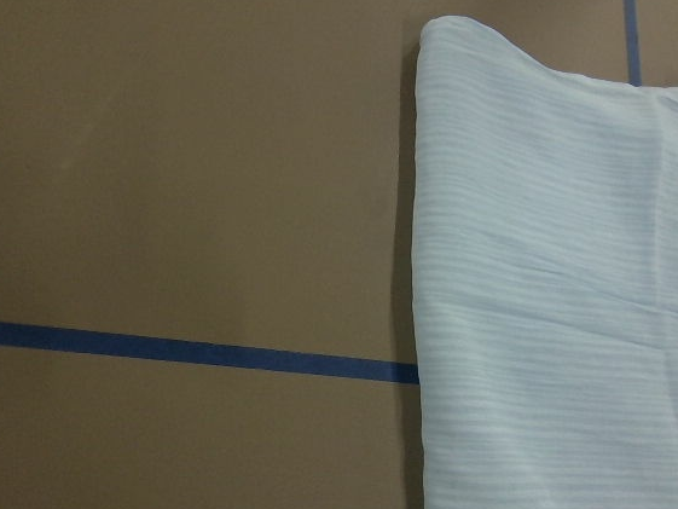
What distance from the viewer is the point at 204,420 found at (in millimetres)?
247

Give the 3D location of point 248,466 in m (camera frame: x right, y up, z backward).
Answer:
(-0.040, -0.094, -0.248)

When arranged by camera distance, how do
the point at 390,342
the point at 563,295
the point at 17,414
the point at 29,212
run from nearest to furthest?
the point at 17,414, the point at 29,212, the point at 390,342, the point at 563,295

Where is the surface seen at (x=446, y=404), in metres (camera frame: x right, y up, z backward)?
(0.052, -0.072, -0.270)

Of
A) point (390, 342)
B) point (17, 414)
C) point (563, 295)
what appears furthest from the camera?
point (563, 295)

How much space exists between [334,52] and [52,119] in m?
0.148

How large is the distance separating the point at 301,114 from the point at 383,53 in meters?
0.065

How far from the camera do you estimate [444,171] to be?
0.991 ft

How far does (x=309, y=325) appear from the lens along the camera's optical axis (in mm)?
271

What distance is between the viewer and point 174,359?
250 mm

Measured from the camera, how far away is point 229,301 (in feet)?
0.862

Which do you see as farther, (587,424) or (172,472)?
(587,424)

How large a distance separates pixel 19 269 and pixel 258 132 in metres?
0.127

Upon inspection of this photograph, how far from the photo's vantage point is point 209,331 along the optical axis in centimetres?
25.7

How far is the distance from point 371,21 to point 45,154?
18.9 centimetres

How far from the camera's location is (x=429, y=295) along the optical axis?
0.925ft

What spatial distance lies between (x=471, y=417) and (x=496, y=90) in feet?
0.606

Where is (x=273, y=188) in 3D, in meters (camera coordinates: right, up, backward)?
(-0.033, 0.033, -0.283)

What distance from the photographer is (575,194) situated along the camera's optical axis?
33.1 cm

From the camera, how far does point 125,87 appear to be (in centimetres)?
27.4

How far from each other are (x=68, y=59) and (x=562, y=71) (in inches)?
11.05
